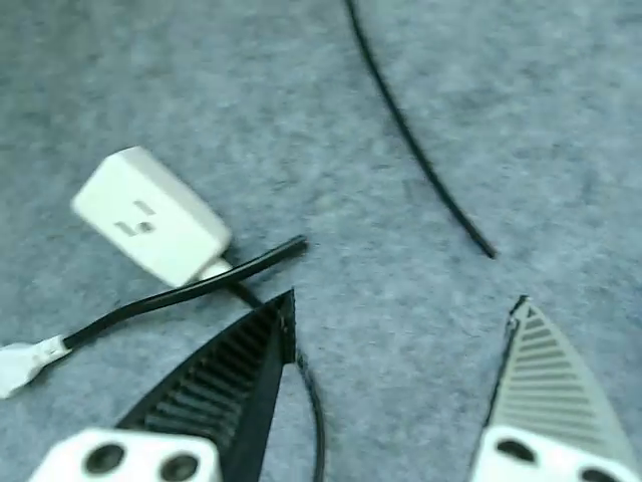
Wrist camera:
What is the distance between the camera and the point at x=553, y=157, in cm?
about 15.0 cm
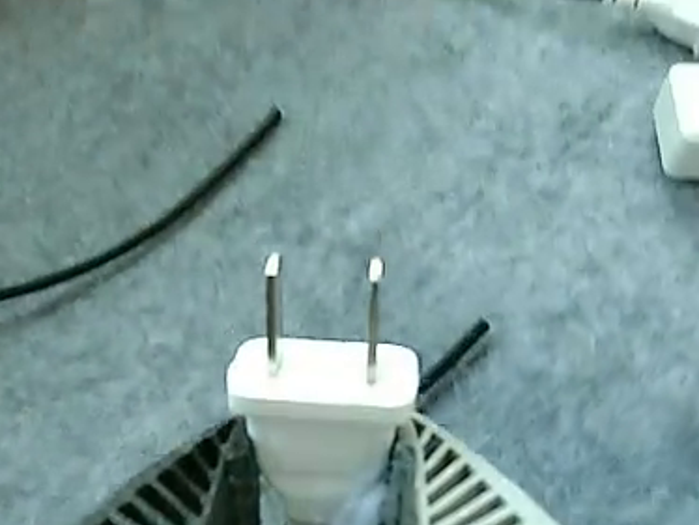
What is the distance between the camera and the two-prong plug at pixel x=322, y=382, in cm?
about 12.0 cm
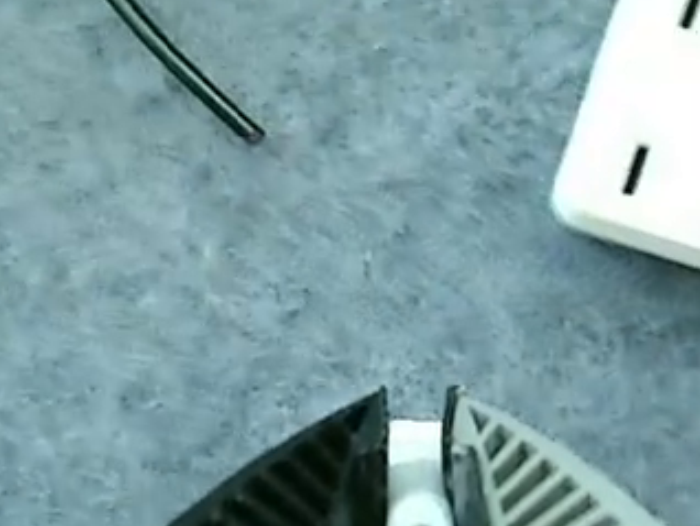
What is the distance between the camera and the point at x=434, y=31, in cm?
about 15.2 cm
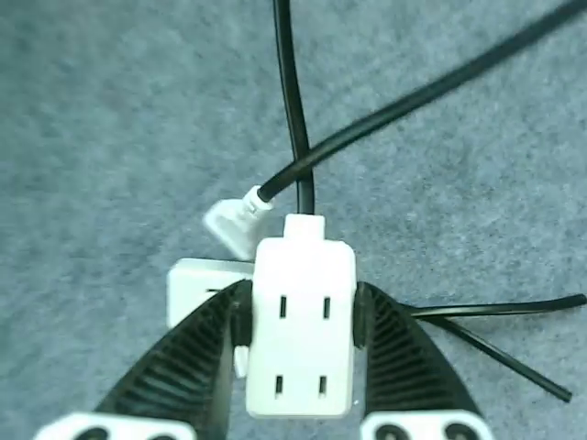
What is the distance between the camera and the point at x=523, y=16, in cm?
about 17.3 cm
